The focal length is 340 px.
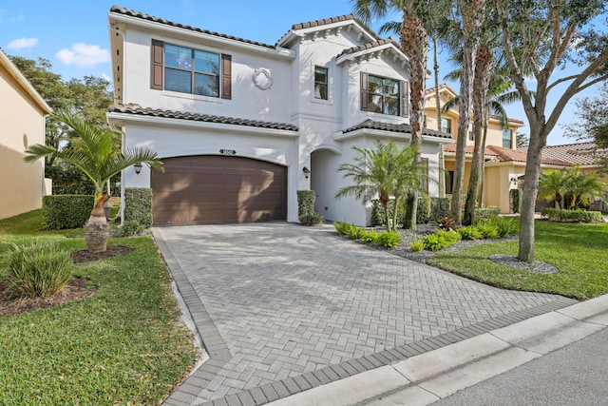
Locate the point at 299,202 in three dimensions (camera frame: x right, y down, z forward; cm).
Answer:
(-18, -4, 1403)

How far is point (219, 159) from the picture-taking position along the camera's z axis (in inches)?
530

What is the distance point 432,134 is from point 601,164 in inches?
267

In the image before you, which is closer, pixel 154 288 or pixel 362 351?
pixel 362 351

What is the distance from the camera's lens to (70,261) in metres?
5.25

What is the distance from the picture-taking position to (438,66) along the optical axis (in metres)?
20.3

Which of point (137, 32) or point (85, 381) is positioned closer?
point (85, 381)

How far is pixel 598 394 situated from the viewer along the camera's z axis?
10.0 feet

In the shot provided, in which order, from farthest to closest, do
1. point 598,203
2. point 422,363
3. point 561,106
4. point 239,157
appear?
point 598,203, point 239,157, point 561,106, point 422,363

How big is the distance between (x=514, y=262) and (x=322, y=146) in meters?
9.30

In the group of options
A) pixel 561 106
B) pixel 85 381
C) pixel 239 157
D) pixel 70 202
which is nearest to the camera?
pixel 85 381

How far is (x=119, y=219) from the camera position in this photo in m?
13.3

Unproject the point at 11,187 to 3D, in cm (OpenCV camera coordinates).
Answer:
(-1284, -67, 1479)

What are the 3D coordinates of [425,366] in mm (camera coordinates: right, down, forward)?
(1251, 1688, 3477)

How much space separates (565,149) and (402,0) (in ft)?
85.7

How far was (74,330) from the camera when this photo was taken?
387 centimetres

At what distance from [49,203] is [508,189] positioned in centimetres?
2415

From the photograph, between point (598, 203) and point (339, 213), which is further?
point (598, 203)

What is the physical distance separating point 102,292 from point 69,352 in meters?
1.89

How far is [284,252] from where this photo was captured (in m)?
8.57

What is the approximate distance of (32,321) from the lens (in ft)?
13.4

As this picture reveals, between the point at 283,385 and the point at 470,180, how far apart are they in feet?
39.6

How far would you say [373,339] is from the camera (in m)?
3.98
